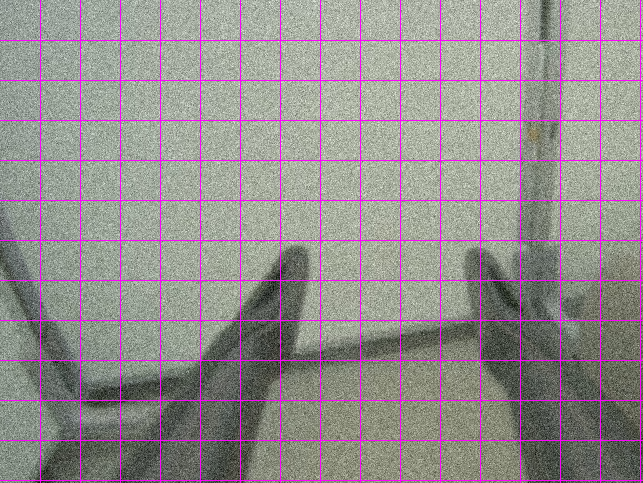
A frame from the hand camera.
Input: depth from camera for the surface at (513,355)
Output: 7.4 cm
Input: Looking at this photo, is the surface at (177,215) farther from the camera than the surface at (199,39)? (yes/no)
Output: yes
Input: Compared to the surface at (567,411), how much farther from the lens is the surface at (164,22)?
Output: 57.3 cm
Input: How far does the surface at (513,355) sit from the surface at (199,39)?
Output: 70.2 cm
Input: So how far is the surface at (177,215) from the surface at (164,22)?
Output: 31.1 cm
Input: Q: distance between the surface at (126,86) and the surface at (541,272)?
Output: 87.0 cm
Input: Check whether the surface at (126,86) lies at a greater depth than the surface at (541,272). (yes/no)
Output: no
